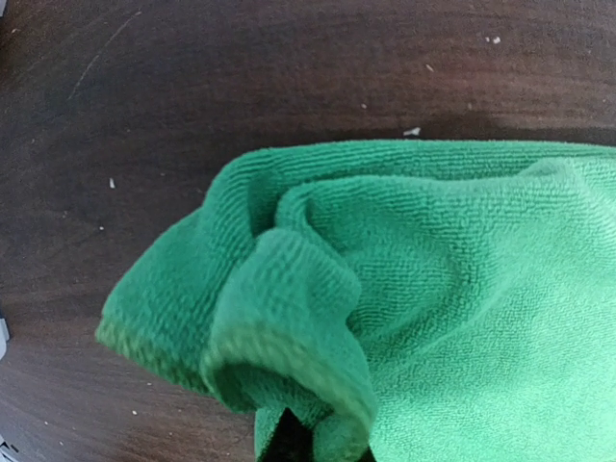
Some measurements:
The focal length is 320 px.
> Estimate the real-world distance between the point at [457, 304] and the point at [551, 395]. Measure in cm.
6.5 cm
> Estimate the real-world distance between the point at [317, 374] and the point at [276, 73]. Measure in cm.
9.4 cm
> Estimate the real-world distance between the point at [53, 133] and the point at [535, 57]. Measure in cm.
21.4 cm
> camera to the point at [535, 57] distance pls
Measure in cm.
8.5 cm
